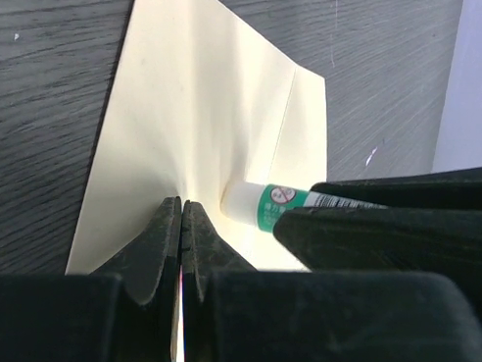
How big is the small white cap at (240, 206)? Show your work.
Physical size: about 1.6 cm
Edges: (237, 220), (246, 182)
Apparent size = sqrt((246 - 237)^2 + (220 - 182)^2) = 39 px
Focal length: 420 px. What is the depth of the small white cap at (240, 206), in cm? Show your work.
Distance from the camera = focal length * physical size / apparent size = 420 * 1.6 / 39 = 17.2 cm
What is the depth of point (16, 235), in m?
0.11
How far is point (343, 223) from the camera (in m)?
0.13
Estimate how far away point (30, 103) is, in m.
0.10
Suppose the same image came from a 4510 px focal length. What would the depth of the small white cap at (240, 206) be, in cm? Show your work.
Distance from the camera = focal length * physical size / apparent size = 4510 * 1.6 / 39 = 185.0 cm
